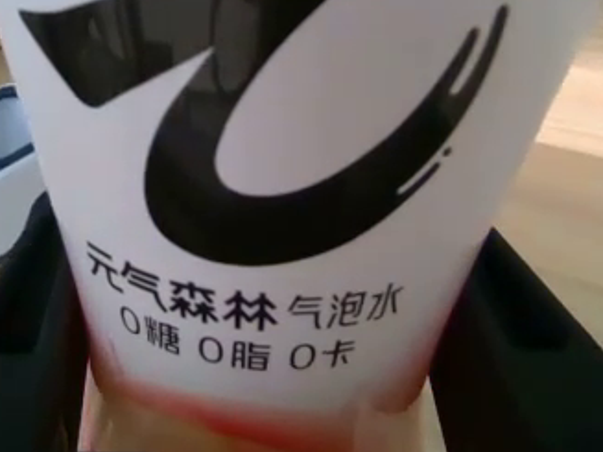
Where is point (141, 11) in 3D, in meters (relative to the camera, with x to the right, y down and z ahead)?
(-0.014, -0.018, 0.049)

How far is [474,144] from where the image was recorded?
2.50 inches

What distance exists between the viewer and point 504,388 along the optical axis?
0.264 feet

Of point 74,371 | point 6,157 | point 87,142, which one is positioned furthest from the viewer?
point 6,157

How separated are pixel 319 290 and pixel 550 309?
4.0 centimetres

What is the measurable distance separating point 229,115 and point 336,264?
0.021 m

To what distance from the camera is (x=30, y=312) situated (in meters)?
0.083

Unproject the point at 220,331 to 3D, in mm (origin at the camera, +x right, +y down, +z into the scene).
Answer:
(-10, 12, 72)

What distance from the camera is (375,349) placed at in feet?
0.260

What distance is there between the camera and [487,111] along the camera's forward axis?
0.061m

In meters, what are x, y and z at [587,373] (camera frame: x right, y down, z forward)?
(0.035, 0.018, 0.082)

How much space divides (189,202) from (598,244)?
1.410 feet

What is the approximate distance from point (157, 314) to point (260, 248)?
0.059ft

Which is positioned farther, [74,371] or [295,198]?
[74,371]

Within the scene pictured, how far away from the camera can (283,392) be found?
79 mm

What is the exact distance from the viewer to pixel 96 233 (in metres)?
0.069

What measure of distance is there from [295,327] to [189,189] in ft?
0.073

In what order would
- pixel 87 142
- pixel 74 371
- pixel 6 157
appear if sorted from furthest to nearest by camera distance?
1. pixel 6 157
2. pixel 74 371
3. pixel 87 142

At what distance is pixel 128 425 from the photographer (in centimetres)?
9.0

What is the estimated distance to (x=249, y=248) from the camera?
0.064 meters

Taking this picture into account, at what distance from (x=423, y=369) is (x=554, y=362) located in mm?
19

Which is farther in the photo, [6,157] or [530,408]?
[6,157]
